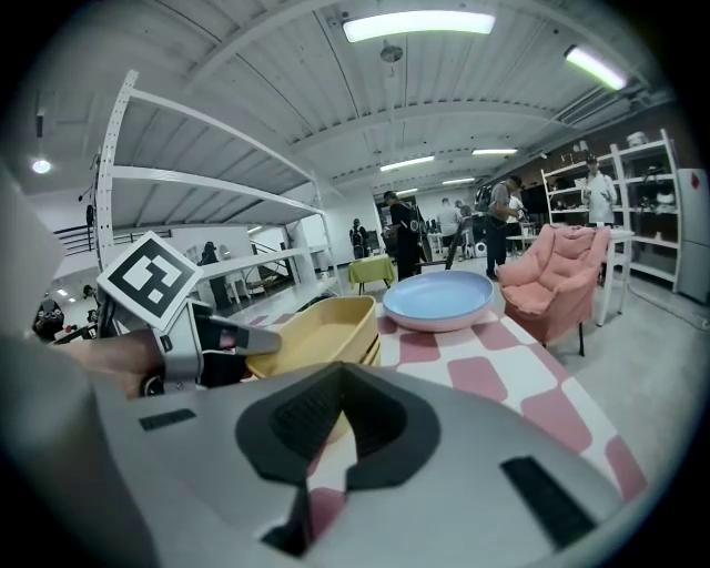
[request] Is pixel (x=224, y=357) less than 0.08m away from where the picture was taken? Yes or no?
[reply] No
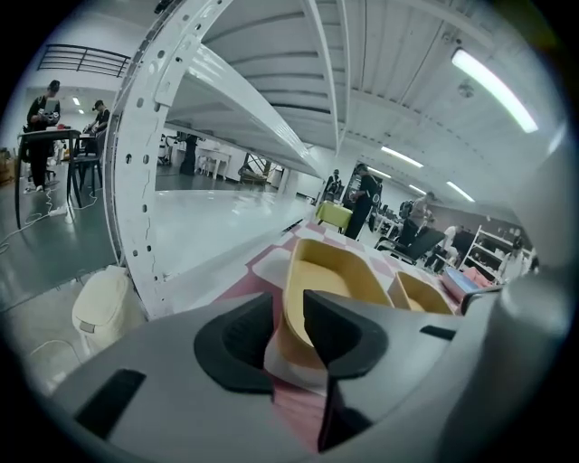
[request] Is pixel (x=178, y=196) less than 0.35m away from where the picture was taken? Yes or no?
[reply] No
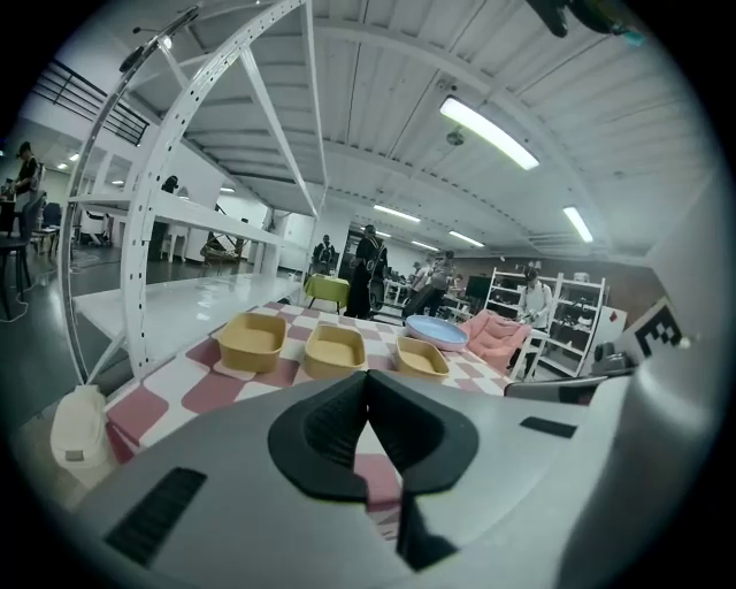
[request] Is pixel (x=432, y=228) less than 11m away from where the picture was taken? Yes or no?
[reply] Yes
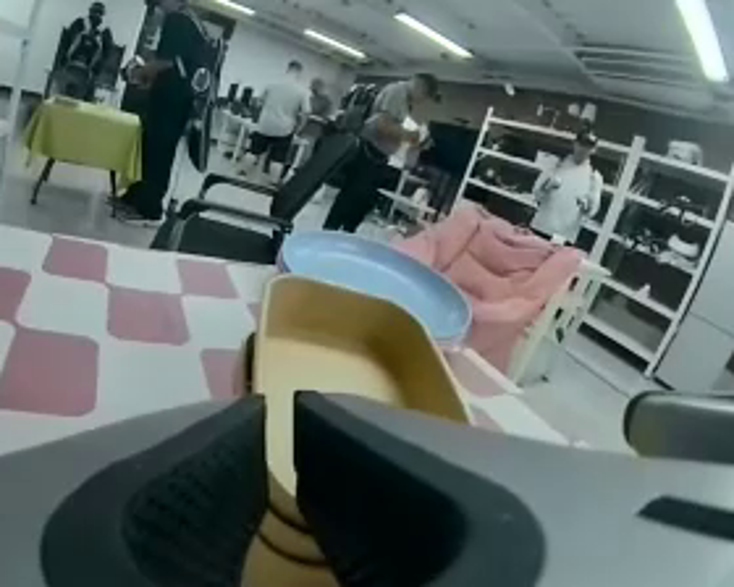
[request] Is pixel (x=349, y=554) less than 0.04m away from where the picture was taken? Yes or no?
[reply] No
